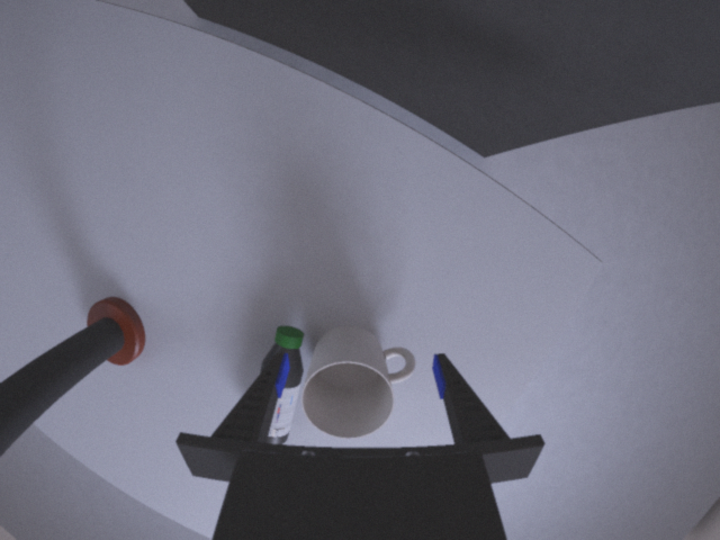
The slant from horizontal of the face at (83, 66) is 0 deg.
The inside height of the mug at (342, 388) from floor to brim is 0.09 meters.
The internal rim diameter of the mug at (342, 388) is 0.08 meters.
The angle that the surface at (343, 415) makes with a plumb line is 1 deg.
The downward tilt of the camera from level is 79 deg.
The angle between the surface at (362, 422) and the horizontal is 89 deg.
